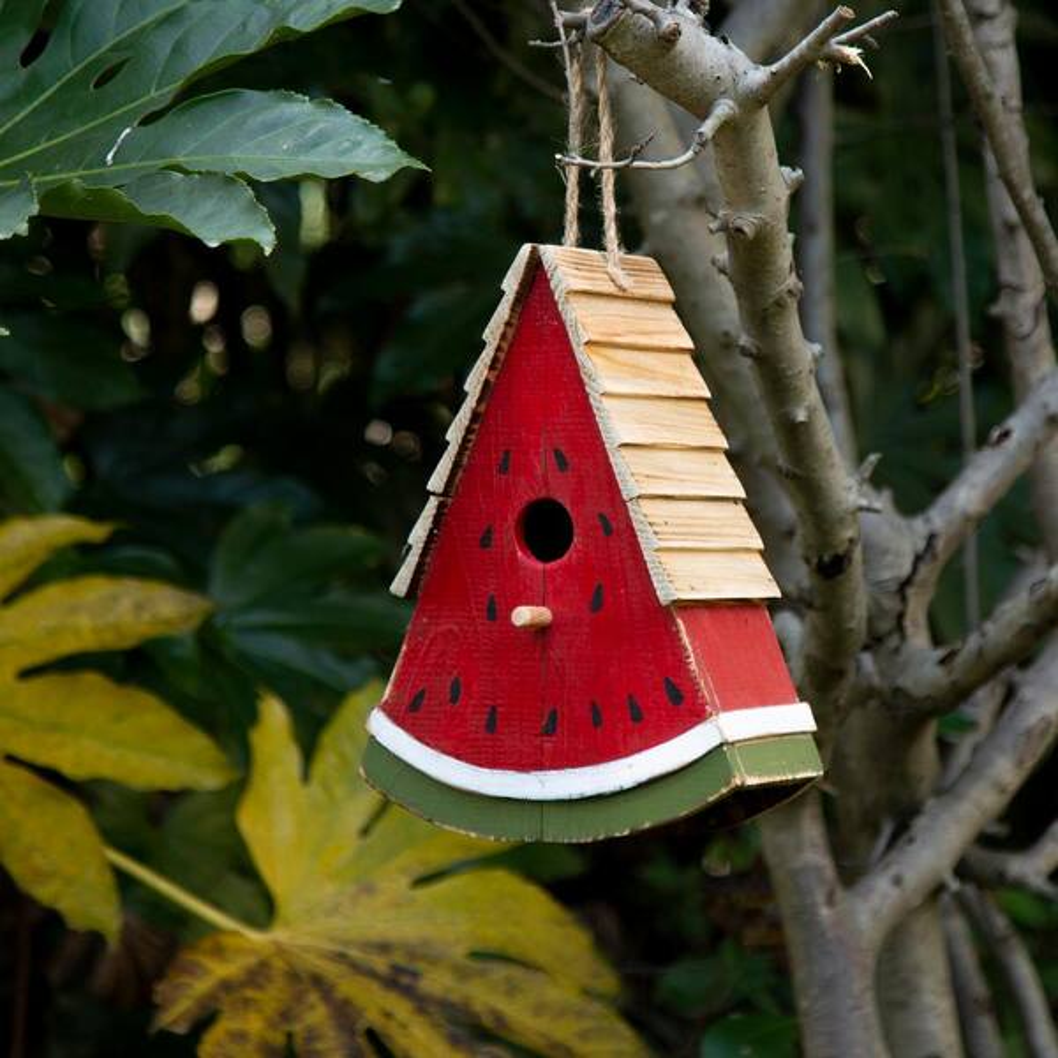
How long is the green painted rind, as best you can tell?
About 6.9 inches.
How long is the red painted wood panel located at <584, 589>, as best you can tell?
About 8.0 inches.
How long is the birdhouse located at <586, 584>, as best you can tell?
About 9.4 inches.
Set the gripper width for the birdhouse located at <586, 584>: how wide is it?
About 6.0 inches.
